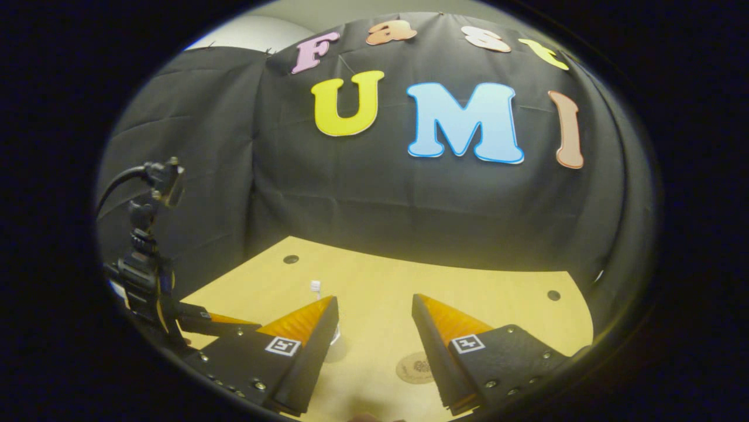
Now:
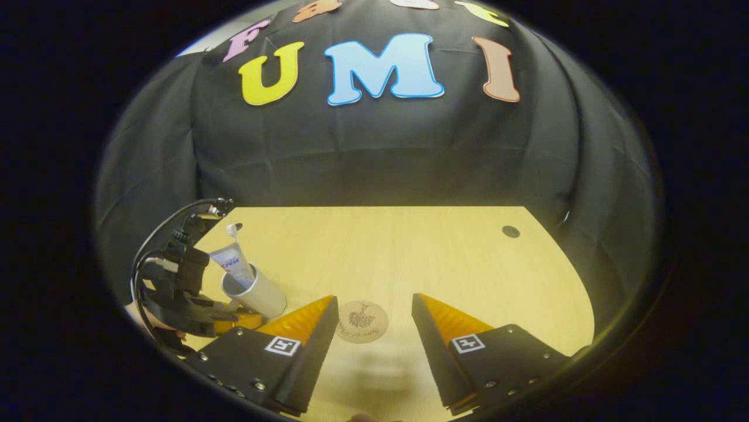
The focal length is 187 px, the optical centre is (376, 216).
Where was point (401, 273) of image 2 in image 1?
hidden
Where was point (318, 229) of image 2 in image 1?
[382, 282]
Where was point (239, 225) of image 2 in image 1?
[294, 257]
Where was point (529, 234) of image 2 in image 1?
[567, 298]
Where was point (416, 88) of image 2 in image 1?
[499, 151]
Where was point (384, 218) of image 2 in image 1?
[447, 279]
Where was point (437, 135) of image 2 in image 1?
[510, 202]
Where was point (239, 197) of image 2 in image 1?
[295, 226]
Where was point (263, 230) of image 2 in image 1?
[322, 272]
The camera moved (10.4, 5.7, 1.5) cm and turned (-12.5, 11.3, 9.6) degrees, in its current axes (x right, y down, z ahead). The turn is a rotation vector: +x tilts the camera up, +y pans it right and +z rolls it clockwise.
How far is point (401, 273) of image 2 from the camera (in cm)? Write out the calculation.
Match in image 1: hidden, so can't triangulate
Depth by eye ≈ 34.6 cm
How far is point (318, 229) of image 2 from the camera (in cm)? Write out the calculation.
Match in image 1: (382, 282)
Lens distortion: too large to triangulate
Depth by eye ≈ 50.1 cm
